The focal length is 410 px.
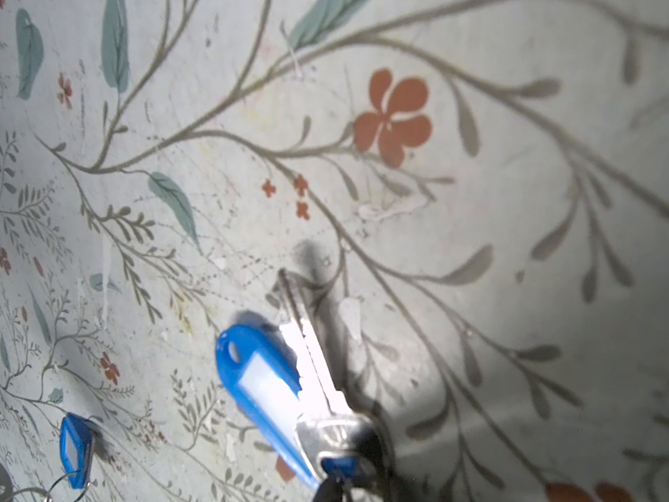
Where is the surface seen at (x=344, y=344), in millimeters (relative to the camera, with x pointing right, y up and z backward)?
(3, -20, -92)

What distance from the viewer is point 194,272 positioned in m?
0.123

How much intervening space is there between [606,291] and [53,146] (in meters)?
0.181

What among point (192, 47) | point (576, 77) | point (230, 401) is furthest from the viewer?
point (230, 401)

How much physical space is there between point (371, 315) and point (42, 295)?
0.191m

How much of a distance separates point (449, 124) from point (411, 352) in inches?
1.64

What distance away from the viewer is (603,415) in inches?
2.40

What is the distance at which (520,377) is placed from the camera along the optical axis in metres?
0.068

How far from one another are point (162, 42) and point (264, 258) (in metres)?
0.057

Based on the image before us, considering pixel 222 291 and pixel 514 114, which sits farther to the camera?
pixel 222 291

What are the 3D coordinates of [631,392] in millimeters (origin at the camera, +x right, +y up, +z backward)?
(45, -20, -58)

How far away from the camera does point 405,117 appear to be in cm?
7.1

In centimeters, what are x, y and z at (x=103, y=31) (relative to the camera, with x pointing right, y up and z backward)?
(-6.5, 5.8, -12.3)

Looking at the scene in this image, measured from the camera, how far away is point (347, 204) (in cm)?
8.3

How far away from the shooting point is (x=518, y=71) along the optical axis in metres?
0.059

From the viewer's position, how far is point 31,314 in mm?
225

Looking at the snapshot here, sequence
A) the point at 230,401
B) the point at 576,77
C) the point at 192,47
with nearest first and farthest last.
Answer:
the point at 576,77, the point at 192,47, the point at 230,401

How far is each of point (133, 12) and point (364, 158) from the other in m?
0.078

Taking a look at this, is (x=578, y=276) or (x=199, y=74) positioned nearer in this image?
(x=578, y=276)

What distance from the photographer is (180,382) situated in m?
0.143

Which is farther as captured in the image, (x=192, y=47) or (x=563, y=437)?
(x=192, y=47)

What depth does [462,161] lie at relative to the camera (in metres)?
0.067

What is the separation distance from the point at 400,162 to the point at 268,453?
0.091 metres
